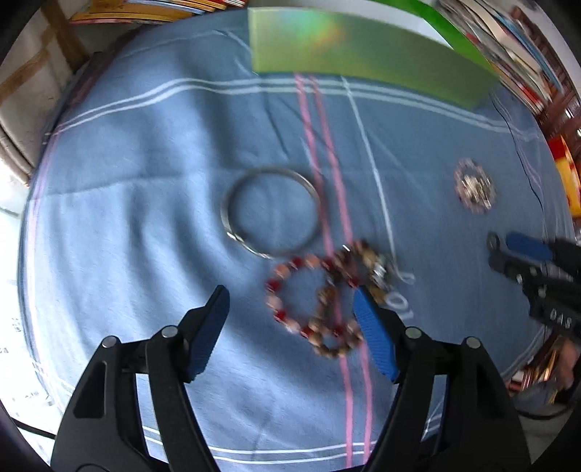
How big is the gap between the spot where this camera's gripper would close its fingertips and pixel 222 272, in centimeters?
4.3

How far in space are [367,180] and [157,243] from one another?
0.15 m

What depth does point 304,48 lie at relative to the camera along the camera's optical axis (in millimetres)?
143

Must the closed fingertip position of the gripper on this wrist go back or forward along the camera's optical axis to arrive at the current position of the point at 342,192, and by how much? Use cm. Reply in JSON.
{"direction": "forward", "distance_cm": 2.0}

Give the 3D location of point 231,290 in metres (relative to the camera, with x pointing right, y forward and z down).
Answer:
(-0.037, 0.132, 0.037)

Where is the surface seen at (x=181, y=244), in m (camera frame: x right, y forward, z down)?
(-0.072, 0.135, 0.009)

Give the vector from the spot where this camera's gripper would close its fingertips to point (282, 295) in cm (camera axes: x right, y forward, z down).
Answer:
(-0.5, 0.2, 0.5)

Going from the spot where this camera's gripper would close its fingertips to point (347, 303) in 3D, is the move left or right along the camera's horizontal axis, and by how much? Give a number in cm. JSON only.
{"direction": "right", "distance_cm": 3.7}

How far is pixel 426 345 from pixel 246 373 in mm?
108

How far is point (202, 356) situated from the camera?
0.231 ft

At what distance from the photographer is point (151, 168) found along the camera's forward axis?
5.76 inches

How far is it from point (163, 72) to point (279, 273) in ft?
0.79

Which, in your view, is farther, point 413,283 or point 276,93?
point 276,93

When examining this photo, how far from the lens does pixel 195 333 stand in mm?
71

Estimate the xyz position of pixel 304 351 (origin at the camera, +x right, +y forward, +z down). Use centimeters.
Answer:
(0.9, 12.5, 7.5)

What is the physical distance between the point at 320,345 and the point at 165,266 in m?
0.11

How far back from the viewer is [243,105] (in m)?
0.16

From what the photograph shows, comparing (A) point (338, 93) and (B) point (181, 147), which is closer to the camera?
(B) point (181, 147)

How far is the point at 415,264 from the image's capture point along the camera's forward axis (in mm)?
142

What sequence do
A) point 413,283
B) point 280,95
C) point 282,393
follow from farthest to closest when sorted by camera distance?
point 280,95 → point 413,283 → point 282,393

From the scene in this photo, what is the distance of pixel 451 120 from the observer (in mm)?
180

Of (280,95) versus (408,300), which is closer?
(408,300)

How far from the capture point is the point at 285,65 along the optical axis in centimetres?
16.4

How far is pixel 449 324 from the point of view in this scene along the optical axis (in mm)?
132

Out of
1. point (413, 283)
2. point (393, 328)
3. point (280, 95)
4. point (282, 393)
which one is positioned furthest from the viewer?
point (280, 95)

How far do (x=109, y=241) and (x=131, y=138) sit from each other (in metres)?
0.09

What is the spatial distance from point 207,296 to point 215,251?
0.097ft
